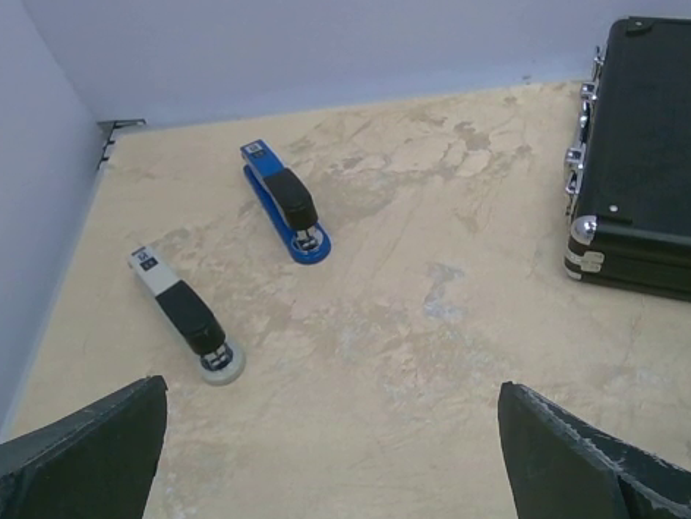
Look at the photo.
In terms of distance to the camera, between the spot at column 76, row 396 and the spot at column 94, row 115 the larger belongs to the spot at column 94, row 115.
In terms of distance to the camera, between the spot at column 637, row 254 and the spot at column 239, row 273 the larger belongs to the spot at column 239, row 273.
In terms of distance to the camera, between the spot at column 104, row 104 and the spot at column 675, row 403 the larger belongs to the spot at column 104, row 104.
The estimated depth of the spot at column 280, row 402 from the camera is 42.3 cm.
